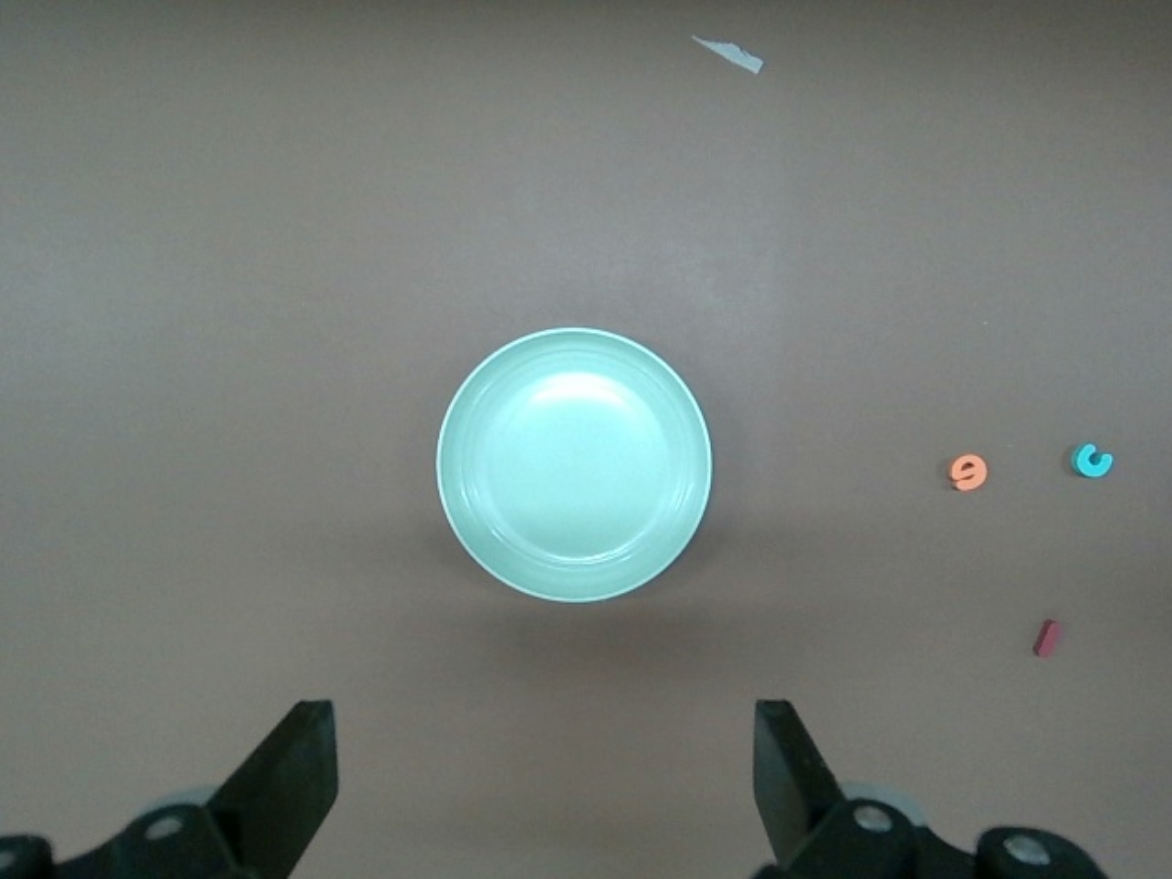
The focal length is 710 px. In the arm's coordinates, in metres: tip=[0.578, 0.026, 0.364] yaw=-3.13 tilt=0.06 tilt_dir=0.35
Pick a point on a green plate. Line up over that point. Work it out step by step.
Green plate: pixel (575, 453)
Going straight down, the gripper lands at: (605, 478)
Error right in the picture ≈ -0.021 m
Error up in the picture ≈ 0.019 m
Picture right, in the arm's axes = (cos(yaw), sin(yaw)) = (cos(-3.13), sin(-3.13)) = (-1.000, -0.012)
Picture up, in the arm's axes = (-sin(yaw), cos(yaw)) = (0.012, -1.000)
Move = error right * picture right + error up * picture up = -0.021 * (-1.000, -0.012) + 0.019 * (0.012, -1.000) = (0.021, -0.019) m
New position = tip + move = (0.578, 0.026) + (0.021, -0.019) = (0.599, 0.007) m
Distance to move = sqrt(0.021^2 + (-0.019)^2) = 0.028 m
Already lined up (within 0.02 m)? 0.028 >= 0.02, so no
